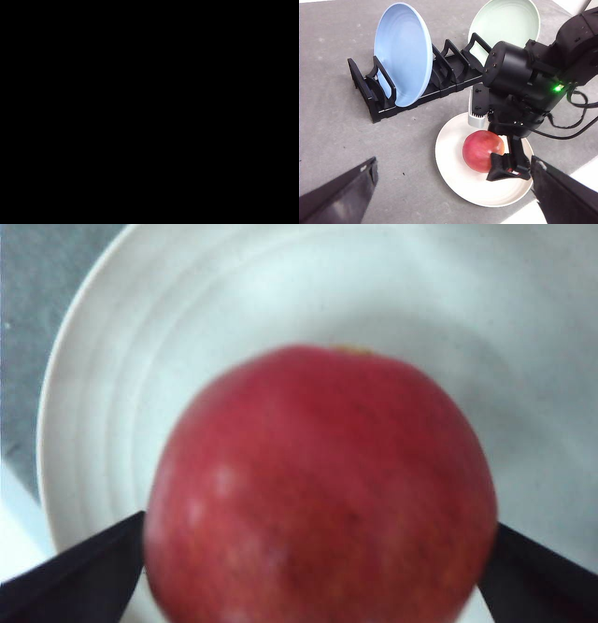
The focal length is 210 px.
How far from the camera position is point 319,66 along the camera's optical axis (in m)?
0.513

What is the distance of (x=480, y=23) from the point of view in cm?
61.0

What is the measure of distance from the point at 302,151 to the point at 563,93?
1.447 ft

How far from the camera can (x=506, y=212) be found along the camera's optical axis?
15.32 inches

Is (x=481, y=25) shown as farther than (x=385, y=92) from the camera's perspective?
Yes

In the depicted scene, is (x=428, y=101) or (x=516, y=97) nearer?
(x=516, y=97)

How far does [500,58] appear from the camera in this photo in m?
0.266

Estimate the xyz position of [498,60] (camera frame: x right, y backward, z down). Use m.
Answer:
(0.056, -0.269, -0.065)

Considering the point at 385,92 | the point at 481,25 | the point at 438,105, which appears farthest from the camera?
the point at 481,25

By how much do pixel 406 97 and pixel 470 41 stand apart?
0.267 meters

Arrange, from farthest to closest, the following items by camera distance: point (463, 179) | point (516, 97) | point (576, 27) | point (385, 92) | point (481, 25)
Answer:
point (481, 25) → point (385, 92) → point (463, 179) → point (516, 97) → point (576, 27)

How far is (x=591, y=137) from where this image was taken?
0.528m

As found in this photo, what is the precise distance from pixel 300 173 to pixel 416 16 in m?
0.338

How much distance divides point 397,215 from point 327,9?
636 mm

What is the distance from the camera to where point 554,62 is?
0.251 meters

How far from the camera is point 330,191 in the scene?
0.086 meters

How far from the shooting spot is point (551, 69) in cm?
25.1

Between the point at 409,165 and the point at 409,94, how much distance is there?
145 mm

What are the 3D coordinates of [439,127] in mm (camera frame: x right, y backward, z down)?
(-32, -469, 36)

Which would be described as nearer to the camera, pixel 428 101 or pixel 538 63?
pixel 538 63

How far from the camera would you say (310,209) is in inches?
2.87

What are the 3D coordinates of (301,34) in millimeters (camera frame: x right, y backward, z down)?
(-407, -564, -205)

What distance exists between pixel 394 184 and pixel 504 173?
0.195 metres
